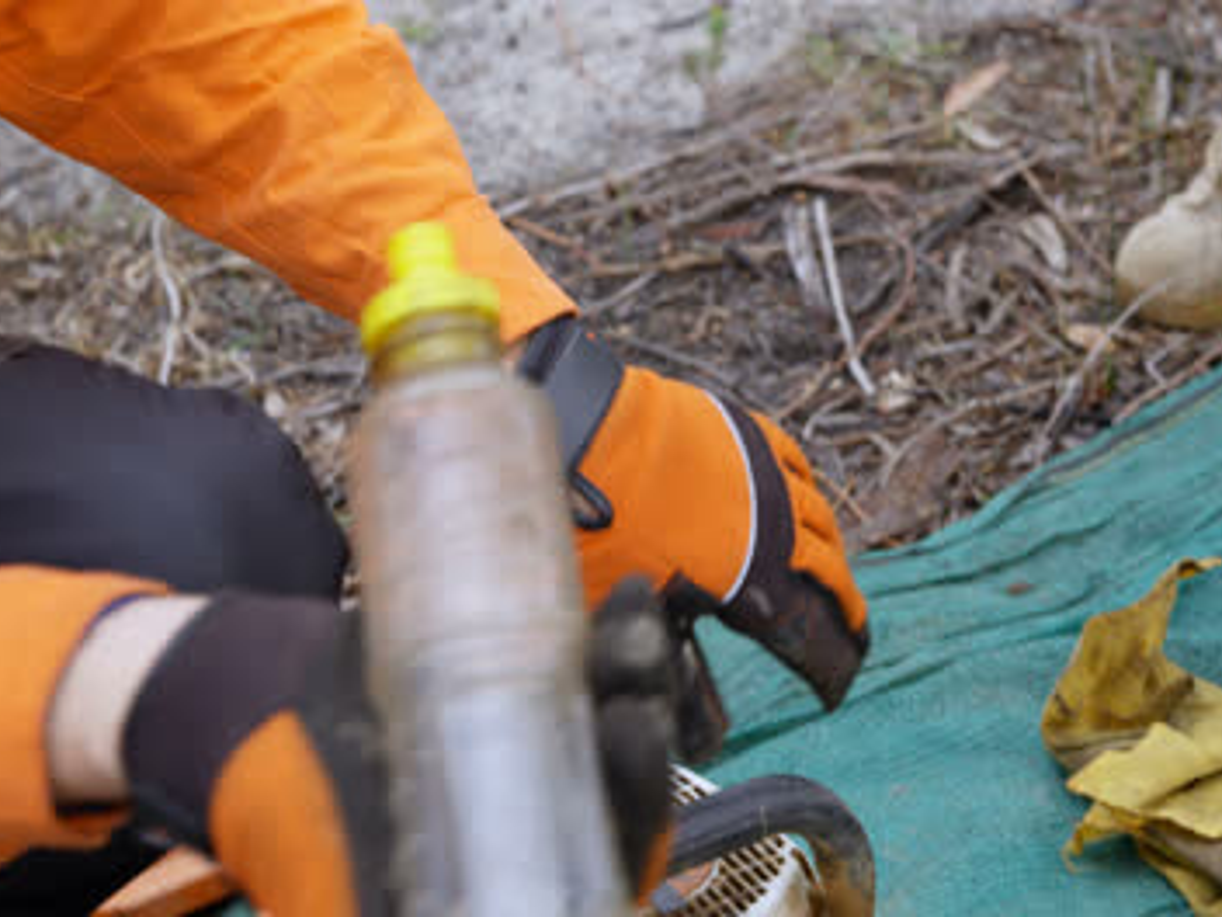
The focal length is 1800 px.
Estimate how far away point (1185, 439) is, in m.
1.134
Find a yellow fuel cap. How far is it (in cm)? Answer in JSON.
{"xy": [421, 283], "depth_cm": 57.5}
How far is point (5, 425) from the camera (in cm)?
79.0
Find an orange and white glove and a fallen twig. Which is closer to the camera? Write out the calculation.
Orange and white glove: pixel (699, 505), depth ≈ 81.6 cm
Fallen twig: pixel (838, 296), depth ≈ 130.4 cm
Depths: 81.6 < 130.4
Answer: orange and white glove
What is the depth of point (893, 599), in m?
1.070
